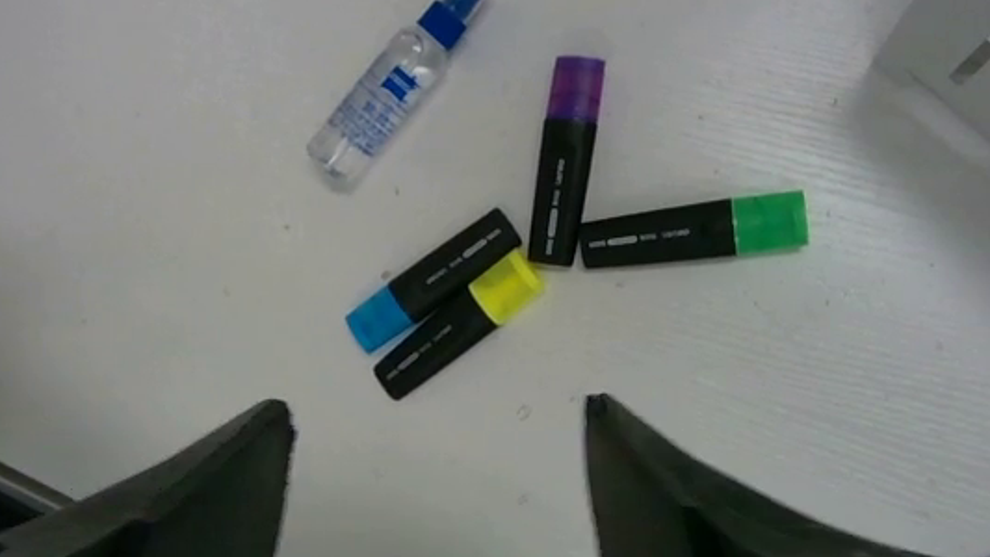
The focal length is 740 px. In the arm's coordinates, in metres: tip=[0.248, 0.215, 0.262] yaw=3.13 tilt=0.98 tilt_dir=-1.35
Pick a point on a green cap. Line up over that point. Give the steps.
Green cap: pixel (769, 220)
Where the gripper would land: (607, 384)
Offset right in the image ≈ 0.078 m
Offset up in the image ≈ 0.075 m
Image right, in the arm's axes = (cos(yaw), sin(yaw)) = (cos(3.13), sin(3.13)) = (-1.000, 0.012)
Image up, in the arm's axes = (-sin(yaw), cos(yaw)) = (-0.012, -1.000)
Move = offset right × image right + offset up × image up = 0.078 × (-1.000, 0.012) + 0.075 × (-0.012, -1.000) = (-0.079, -0.074) m
New position = tip + move = (0.248, 0.215) + (-0.079, -0.074) = (0.169, 0.141) m
Distance to move = √((-0.079)² + (-0.074)²) = 0.108 m
Lined up already (within 0.02 m)? 0.108 ≥ 0.02, so no
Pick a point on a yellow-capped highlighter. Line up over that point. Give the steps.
Yellow-capped highlighter: pixel (509, 284)
Where the gripper would land: (607, 384)
Offset right in the image ≈ -0.046 m
Offset up in the image ≈ 0.050 m
Image right, in the arm's axes = (cos(yaw), sin(yaw)) = (cos(3.13), sin(3.13)) = (-1.000, 0.012)
Image up, in the arm's axes = (-sin(yaw), cos(yaw)) = (-0.012, -1.000)
Move = offset right × image right + offset up × image up = -0.046 × (-1.000, 0.012) + 0.050 × (-0.012, -1.000) = (0.045, -0.051) m
New position = tip + move = (0.248, 0.215) + (0.045, -0.051) = (0.293, 0.164) m
Distance to move = √(0.045² + (-0.051)²) = 0.068 m
Lined up already (within 0.02 m)? 0.068 ≥ 0.02, so no
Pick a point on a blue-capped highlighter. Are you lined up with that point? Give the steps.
Blue-capped highlighter: pixel (435, 279)
Where the gripper would land: (607, 384)
Offset right in the image ≈ -0.086 m
Offset up in the image ≈ 0.055 m
Image right, in the arm's axes = (cos(yaw), sin(yaw)) = (cos(3.13), sin(3.13)) = (-1.000, 0.012)
Image up, in the arm's axes = (-sin(yaw), cos(yaw)) = (-0.012, -1.000)
Move = offset right × image right + offset up × image up = -0.086 × (-1.000, 0.012) + 0.055 × (-0.012, -1.000) = (0.085, -0.056) m
New position = tip + move = (0.248, 0.215) + (0.085, -0.056) = (0.333, 0.159) m
Distance to move = √(0.085² + (-0.056)²) = 0.102 m
Lined up (within 0.02 m)? 0.102 ≥ 0.02, so no
